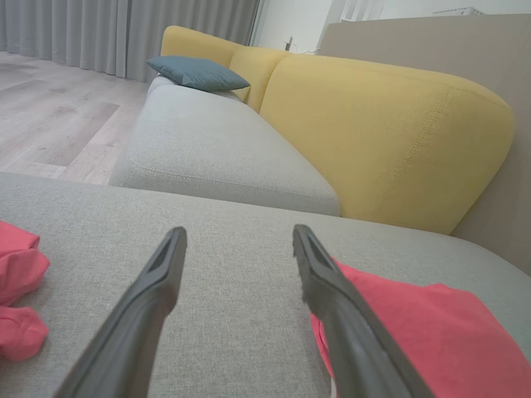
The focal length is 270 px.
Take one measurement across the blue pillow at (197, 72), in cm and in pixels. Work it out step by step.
Real size: about 65.1 cm
Edges: (147, 61), (249, 85)
Apparent size = sqrt((249 - 147)^2 + (85 - 61)^2) = 105 px
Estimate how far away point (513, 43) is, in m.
0.666
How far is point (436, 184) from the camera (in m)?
0.623
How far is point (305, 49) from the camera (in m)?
1.828
